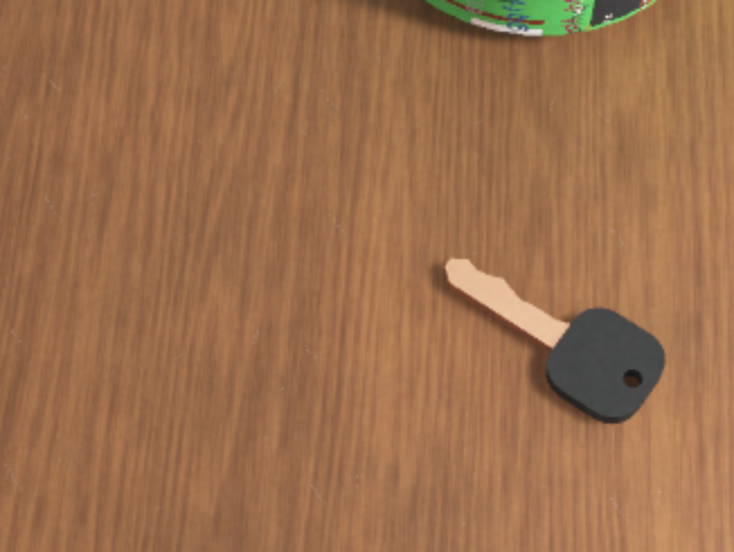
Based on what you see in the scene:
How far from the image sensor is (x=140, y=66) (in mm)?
452

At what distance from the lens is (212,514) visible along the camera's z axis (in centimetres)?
40.8

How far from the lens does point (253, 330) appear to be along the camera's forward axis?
16.74 inches

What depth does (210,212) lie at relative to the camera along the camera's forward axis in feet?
1.433
